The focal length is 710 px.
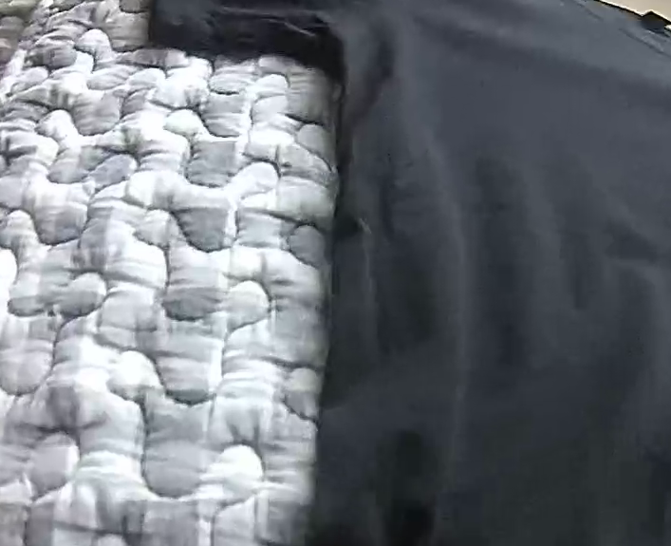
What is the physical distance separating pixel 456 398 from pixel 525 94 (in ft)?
0.560

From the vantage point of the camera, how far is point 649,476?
0.203 metres

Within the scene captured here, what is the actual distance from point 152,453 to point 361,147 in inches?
5.27

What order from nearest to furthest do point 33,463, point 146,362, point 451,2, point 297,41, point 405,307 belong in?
point 33,463 < point 146,362 < point 405,307 < point 297,41 < point 451,2

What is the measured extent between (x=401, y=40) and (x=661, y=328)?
16.4 centimetres

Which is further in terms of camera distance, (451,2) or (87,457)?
(451,2)

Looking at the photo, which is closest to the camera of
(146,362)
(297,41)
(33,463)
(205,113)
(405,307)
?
(33,463)

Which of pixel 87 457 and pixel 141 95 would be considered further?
pixel 141 95

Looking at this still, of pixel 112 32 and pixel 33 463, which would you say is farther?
pixel 112 32

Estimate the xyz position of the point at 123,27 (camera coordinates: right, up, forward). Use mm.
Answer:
(-91, 111, 289)

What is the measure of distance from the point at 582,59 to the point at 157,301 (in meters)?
0.259

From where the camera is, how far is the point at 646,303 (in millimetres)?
250

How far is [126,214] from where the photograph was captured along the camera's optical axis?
22.6cm

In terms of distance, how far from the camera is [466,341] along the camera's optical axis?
21.8 cm

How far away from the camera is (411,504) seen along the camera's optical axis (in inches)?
7.11

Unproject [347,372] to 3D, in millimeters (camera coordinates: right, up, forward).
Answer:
(3, -29, 203)

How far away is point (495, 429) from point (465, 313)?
0.041 metres

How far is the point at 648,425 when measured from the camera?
21.4 cm

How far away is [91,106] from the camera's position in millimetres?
258

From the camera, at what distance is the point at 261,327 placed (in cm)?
20.8

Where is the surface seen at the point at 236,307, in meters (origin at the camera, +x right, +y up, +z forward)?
(-0.029, -0.010, 0.211)

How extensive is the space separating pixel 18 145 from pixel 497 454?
0.647 ft

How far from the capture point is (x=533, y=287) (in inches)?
9.44
